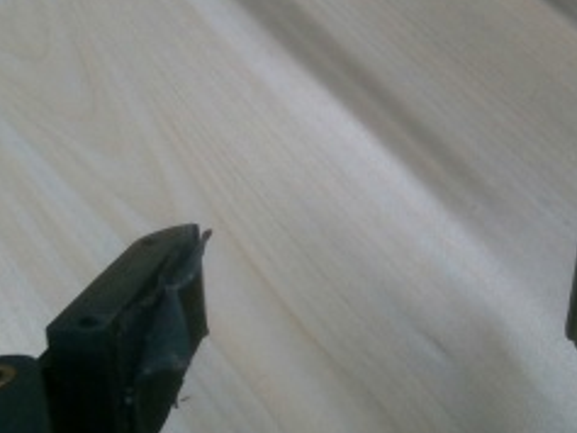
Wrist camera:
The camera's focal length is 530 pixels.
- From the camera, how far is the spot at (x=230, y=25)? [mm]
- 168 mm
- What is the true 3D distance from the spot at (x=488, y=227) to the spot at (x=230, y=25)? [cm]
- 10.0 cm
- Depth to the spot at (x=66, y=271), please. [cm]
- 14.9 cm
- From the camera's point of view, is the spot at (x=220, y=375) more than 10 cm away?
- Yes
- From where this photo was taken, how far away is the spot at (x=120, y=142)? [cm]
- 16.0 cm
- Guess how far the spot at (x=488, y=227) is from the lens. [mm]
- 136 mm
